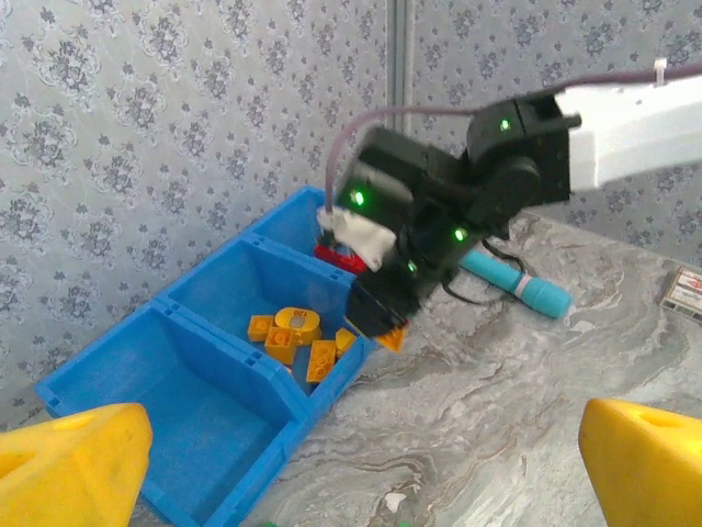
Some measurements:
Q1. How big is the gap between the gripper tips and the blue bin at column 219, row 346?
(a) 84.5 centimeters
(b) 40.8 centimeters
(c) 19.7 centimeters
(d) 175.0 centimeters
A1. (b) 40.8 centimeters

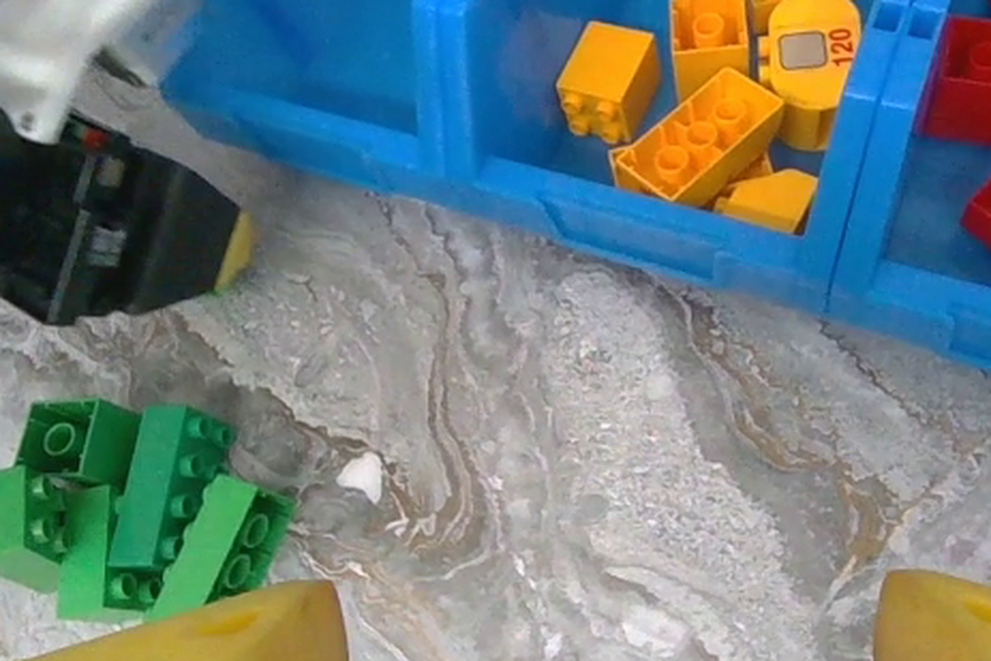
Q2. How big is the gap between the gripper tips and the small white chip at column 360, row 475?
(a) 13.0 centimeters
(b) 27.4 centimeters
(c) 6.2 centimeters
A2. (b) 27.4 centimeters

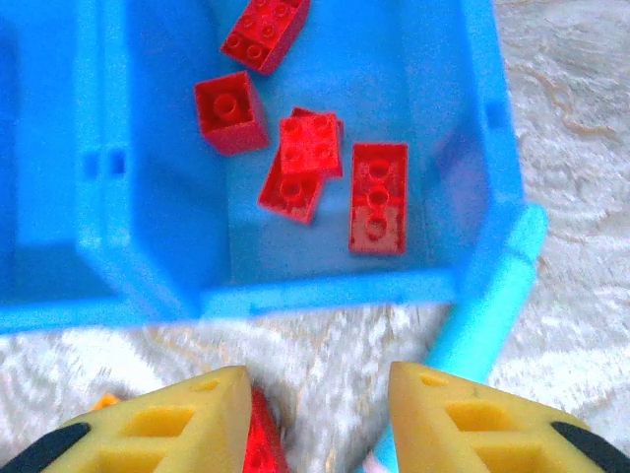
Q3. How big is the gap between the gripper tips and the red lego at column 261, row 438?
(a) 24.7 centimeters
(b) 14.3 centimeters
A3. (b) 14.3 centimeters

